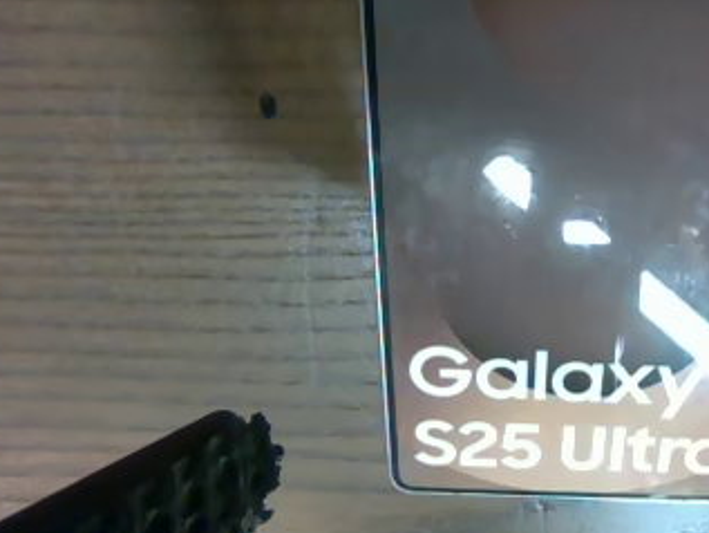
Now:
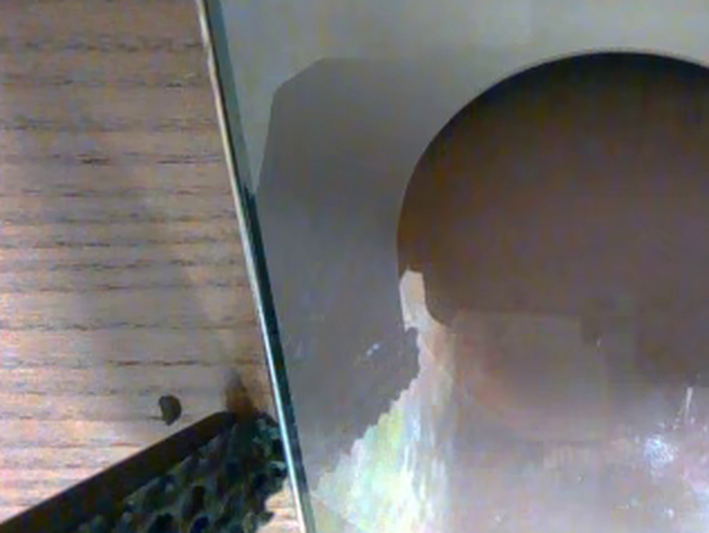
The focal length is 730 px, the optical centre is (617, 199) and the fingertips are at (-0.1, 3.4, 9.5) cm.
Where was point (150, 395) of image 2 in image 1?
[254, 95]
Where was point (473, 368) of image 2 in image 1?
[511, 41]
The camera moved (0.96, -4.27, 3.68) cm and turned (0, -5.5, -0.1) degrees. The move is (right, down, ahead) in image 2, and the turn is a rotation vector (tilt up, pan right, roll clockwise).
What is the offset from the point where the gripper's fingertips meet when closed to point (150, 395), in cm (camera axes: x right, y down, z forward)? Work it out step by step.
Same point in image 1: (254, 95)
Lens distortion: small
With the camera's turn undone = (254, 95) rotated by (0, 5.5, 0.1) degrees = (338, 99)
Shift in y = 99 - 395 = -296 px
Pixels from centre = 99 - 199 = -100 px
Depth = (focal length × move down - pixels from centre × move ahead) / shift = (730 × (-4.27) - (-100) × 3.68) / (-296) = (-3117.1 - (-368)) / (-296) = -2749.1 / (-296) = 9.3 cm
Right of the camera = (x - centre x) × depth / focal length = (150 - 617) × 9.3 / 730 = -5.9 cm
Down from the camera = (y - centre y) × depth / focal length = (395 - 199) × 9.3 / 730 = 2.5 cm
Offset = (right, down, depth) - fingertips = (-5.9, 2.5, 9.3) - (-0.1, 3.4, 9.5) = (-5.8, -0.9, -0.2) cm
Between the fingers? no
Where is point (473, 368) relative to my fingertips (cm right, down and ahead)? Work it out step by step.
Same point in image 1: (511, 41)
Lens distortion: small
With the camera's turn undone = (511, 41) rotated by (0, 5.5, 0.1) degrees = (582, 42)
Shift in y = 42 - 368 = -326 px
Pixels from centre = 42 - 199 = -157 px
Depth = (focal length × move down - pixels from centre × move ahead) / shift = (730 × (-4.27) - (-157) × 3.68) / (-326) = (-3117.1 - (-577.76)) / (-326) = -2539.34 / (-326) = 7.8 cm
Right of the camera = (x - centre x) × depth / focal length = (473 - 617) × 7.8 / 730 = -1.5 cm
Down from the camera = (y - centre y) × depth / focal length = (368 - 199) × 7.8 / 730 = 1.8 cm
Offset = (right, down, depth) - fingertips = (-1.5, 1.8, 7.8) - (-0.1, 3.4, 9.5) = (-1.4, -1.6, -1.7) cm
Between the fingers? no
